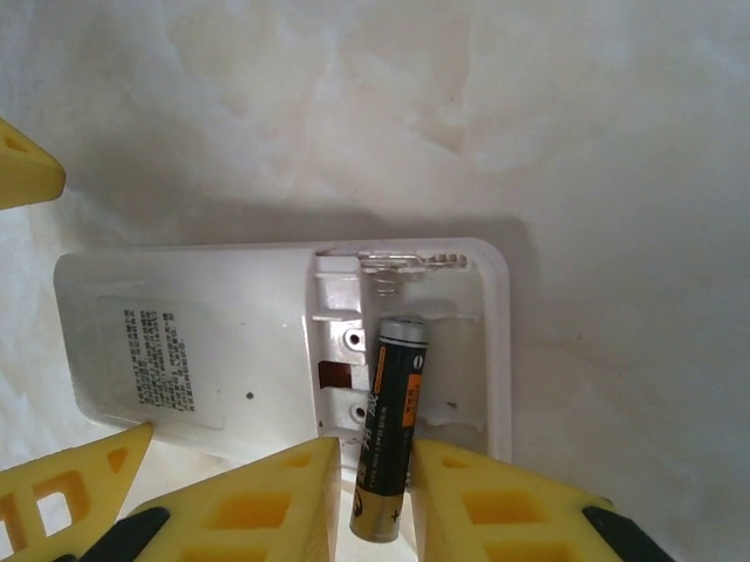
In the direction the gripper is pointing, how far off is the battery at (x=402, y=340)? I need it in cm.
0.7
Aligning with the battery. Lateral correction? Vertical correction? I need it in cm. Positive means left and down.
(-0.5, -2.4)
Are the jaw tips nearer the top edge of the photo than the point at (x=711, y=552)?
yes
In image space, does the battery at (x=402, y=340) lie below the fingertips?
no
